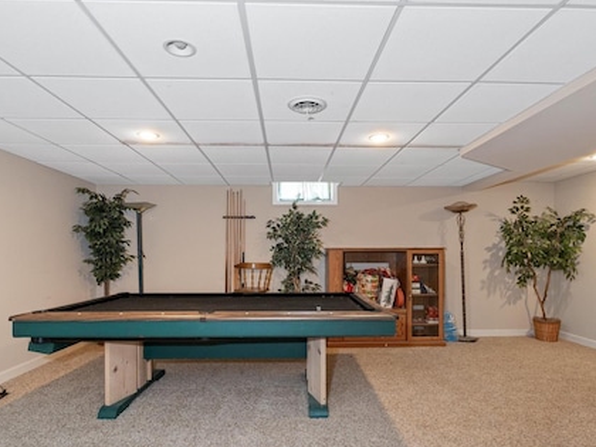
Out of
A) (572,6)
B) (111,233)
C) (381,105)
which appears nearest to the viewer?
(572,6)

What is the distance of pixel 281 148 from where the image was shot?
3661mm

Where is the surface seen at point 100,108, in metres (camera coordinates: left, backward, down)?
(1.41, -2.68, -0.81)

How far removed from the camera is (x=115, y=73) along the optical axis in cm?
217

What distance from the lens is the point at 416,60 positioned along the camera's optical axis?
2.03m

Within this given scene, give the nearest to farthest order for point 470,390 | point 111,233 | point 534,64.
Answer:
point 534,64, point 470,390, point 111,233

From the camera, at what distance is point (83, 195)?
16.6 ft

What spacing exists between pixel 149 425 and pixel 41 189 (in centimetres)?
308

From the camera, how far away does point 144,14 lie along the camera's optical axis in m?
1.66

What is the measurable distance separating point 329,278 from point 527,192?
326cm

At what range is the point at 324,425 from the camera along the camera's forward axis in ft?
8.55

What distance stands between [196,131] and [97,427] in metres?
2.40

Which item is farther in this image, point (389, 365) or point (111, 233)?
point (111, 233)

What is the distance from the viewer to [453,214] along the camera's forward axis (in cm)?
559

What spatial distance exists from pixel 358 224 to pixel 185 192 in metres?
2.63

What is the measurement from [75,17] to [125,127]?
146cm

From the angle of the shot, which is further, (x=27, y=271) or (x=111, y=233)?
(x=111, y=233)

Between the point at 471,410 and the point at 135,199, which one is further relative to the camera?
the point at 135,199

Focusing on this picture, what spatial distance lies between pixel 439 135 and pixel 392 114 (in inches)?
28.6

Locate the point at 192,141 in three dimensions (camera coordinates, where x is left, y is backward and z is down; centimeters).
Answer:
(97, -344, -75)

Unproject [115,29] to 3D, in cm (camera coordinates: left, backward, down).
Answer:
(84, -176, -90)

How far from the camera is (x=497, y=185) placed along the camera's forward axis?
528 centimetres

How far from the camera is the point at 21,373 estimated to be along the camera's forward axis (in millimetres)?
3759
